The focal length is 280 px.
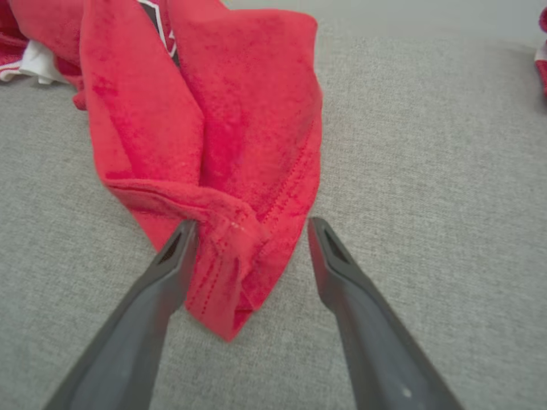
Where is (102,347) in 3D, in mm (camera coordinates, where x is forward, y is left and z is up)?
(56, 36, -30)

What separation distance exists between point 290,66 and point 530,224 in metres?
0.139

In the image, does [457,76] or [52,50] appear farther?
[457,76]

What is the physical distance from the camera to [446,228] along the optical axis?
0.141 m

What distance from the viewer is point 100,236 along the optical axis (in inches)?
4.96

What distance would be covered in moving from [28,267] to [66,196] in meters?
0.039

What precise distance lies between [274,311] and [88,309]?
3.11 inches

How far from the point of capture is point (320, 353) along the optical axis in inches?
4.32

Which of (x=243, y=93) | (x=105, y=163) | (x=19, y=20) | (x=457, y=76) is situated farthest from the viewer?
(x=457, y=76)

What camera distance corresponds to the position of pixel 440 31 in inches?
11.16

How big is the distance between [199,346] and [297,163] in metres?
0.090

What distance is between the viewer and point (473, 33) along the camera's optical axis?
28.8cm

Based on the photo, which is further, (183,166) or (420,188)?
(420,188)

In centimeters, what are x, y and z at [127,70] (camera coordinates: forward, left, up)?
(12.9, 7.1, 6.6)

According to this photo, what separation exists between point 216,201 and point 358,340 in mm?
61

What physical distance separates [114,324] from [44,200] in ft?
0.378

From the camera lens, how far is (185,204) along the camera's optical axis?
4.10 inches

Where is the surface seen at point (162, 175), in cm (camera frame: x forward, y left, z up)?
(11.9, 4.9, 1.3)

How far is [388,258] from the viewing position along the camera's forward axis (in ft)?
0.429

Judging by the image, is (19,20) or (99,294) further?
(19,20)

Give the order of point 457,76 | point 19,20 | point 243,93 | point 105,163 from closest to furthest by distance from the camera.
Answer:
point 105,163
point 243,93
point 19,20
point 457,76

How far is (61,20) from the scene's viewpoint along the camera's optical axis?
15.5cm

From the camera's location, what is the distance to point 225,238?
0.328ft
